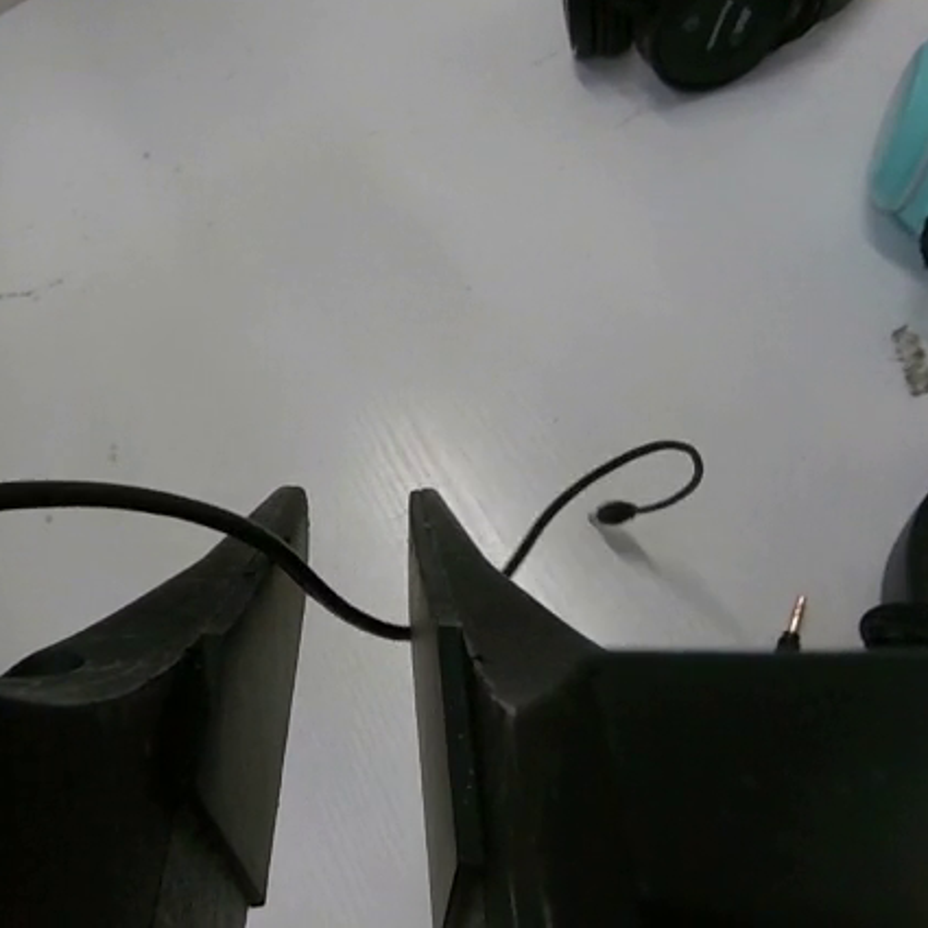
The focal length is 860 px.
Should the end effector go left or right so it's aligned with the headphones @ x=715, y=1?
right
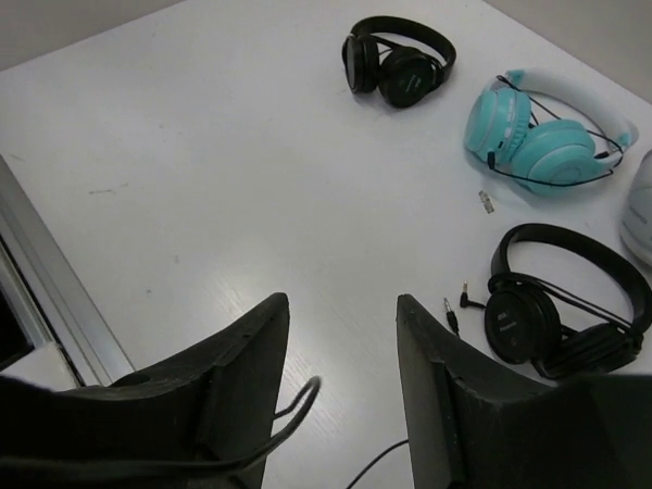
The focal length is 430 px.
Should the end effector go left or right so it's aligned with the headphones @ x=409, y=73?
right
